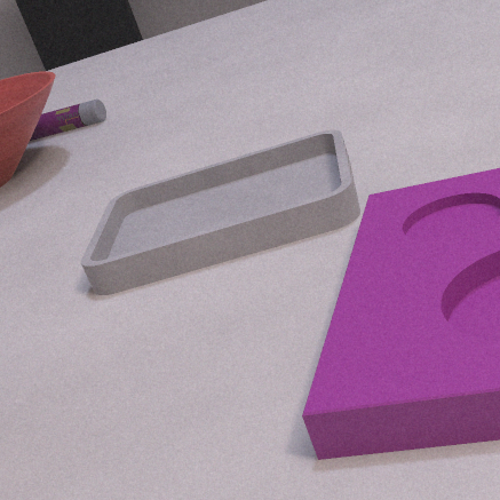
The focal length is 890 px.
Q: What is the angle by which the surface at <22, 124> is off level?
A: Roughly 45 degrees.
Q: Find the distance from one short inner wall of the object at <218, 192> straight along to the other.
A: Roughly 10.0 cm.
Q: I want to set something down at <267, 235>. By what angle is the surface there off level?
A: Roughly 90 degrees.
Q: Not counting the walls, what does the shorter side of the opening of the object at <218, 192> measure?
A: Roughly 7.2 cm.
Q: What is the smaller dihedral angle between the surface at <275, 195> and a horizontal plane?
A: Roughly 0 degrees.
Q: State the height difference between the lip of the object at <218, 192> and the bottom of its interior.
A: Roughly 0.9 cm.
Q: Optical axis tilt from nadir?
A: Roughly 67 degrees.
